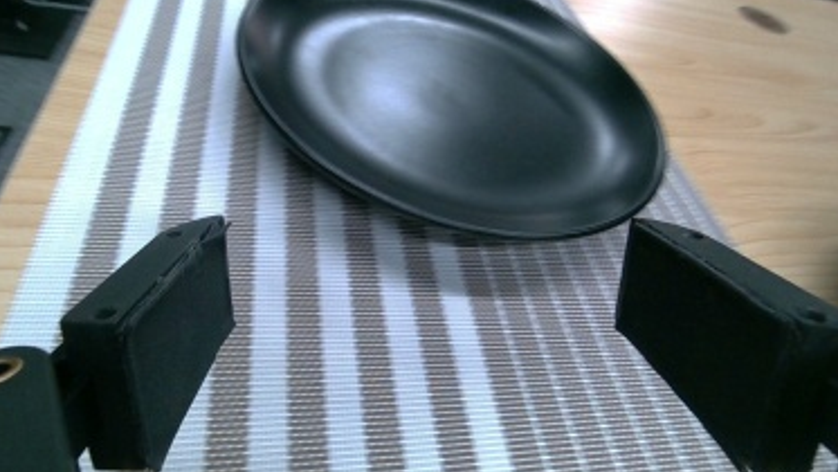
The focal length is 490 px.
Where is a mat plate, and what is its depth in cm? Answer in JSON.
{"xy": [445, 91], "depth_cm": 26.5}
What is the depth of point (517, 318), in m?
0.184
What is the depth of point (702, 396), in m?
0.078
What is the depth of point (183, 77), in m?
0.226
